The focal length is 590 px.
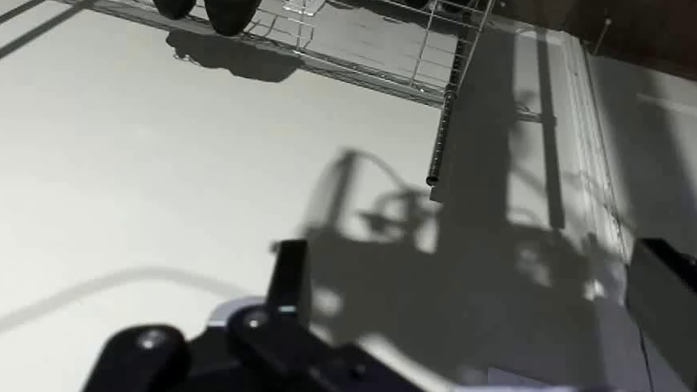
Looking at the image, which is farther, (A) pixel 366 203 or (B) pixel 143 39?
(B) pixel 143 39

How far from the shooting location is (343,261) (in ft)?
2.75

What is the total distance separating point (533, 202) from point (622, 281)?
0.663 ft

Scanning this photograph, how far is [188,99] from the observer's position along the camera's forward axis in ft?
3.57

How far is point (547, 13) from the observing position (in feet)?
5.32

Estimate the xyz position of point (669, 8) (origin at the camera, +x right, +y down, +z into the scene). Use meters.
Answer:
(0.833, -0.487, 1.529)

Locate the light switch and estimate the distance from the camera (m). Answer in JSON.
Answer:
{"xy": [515, 378], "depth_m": 0.724}

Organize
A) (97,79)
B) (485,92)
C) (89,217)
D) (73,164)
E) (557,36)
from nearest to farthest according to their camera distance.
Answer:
(89,217) → (73,164) → (97,79) → (485,92) → (557,36)

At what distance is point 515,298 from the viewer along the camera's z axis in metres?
0.84

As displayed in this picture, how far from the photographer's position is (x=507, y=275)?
872 mm

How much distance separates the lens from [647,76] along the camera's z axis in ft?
5.07

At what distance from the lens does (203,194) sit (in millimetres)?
892

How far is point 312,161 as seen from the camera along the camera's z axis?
1006 mm

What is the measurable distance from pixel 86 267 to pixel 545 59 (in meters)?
1.22

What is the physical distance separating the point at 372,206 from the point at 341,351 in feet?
2.78

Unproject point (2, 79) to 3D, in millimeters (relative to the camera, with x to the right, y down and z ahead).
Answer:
(-592, -200, 1036)

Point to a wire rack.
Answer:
(359, 75)

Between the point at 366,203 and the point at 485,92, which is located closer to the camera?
the point at 366,203

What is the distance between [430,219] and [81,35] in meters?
0.80
